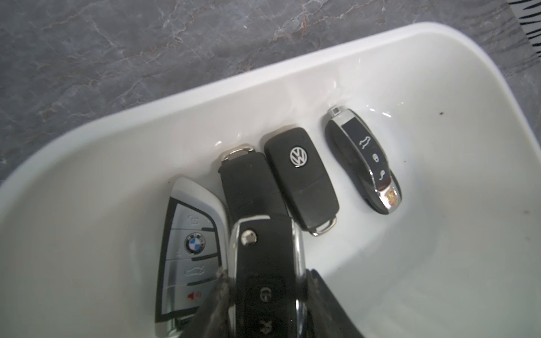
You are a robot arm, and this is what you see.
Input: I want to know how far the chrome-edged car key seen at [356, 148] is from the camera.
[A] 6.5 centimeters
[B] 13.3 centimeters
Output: [B]
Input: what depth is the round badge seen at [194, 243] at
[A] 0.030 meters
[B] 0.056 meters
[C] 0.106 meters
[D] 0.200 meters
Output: [C]
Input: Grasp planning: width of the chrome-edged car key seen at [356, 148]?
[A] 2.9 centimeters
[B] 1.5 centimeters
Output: [A]
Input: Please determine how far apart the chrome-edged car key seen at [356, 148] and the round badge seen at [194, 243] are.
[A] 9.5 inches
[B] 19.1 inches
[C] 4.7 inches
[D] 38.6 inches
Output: [C]
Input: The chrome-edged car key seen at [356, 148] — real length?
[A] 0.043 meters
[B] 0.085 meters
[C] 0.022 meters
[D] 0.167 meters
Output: [B]
